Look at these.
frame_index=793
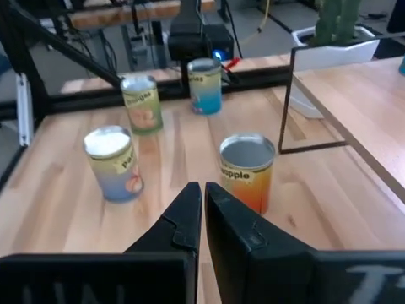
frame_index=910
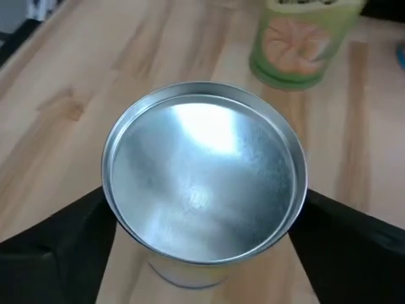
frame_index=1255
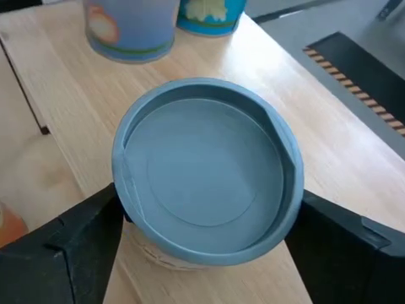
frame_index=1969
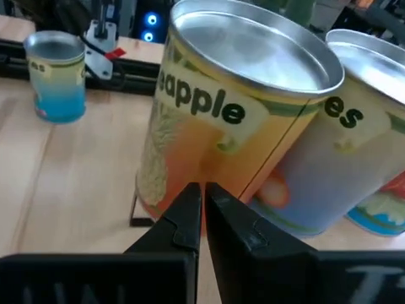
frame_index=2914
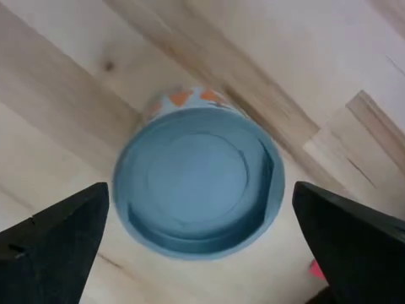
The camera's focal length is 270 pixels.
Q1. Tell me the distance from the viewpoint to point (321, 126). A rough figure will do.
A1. 160 mm

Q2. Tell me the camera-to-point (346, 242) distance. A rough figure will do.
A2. 83 mm

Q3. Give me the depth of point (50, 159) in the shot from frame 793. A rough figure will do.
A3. 501 mm

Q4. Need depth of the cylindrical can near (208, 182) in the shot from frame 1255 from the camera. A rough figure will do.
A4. 96 mm

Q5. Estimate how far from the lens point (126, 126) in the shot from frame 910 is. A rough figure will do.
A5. 96 mm

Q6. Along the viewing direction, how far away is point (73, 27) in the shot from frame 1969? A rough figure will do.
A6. 349 mm

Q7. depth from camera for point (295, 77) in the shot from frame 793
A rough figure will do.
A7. 385 mm

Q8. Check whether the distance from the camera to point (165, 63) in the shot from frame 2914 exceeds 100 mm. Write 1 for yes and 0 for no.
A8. 1

